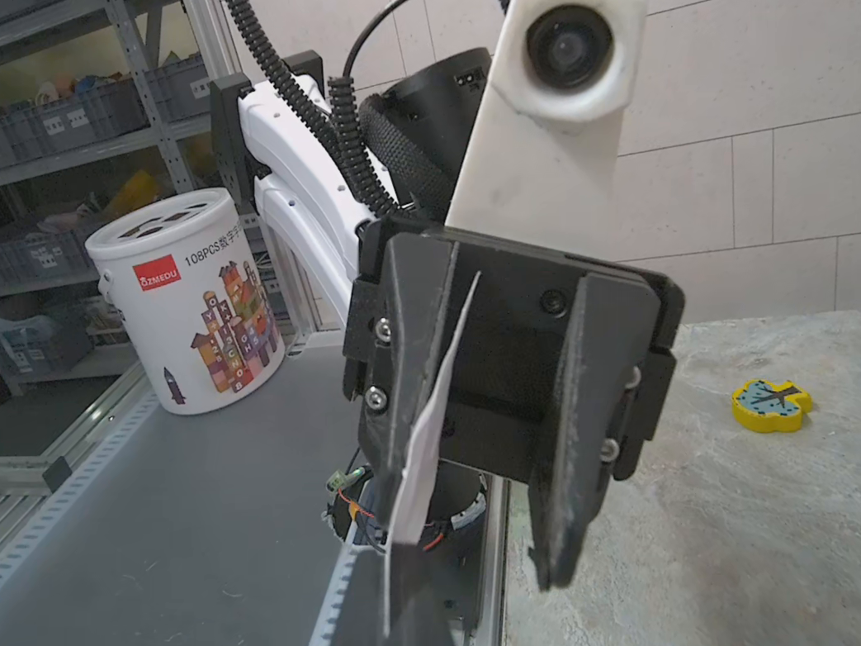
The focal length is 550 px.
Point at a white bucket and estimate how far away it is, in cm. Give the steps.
Position in the image: (172, 257)
Endpoints: (151, 205), (223, 405)
Apparent size = sqrt((223 - 151)^2 + (405 - 205)^2) = 213 px
Actual size ≈ 26.6 cm
Depth = focal length * actual size / apparent size = 550 * 26.6 / 213 = 68.7 cm
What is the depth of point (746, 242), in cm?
62.2
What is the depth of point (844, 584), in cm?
34.5
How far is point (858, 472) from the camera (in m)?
0.41
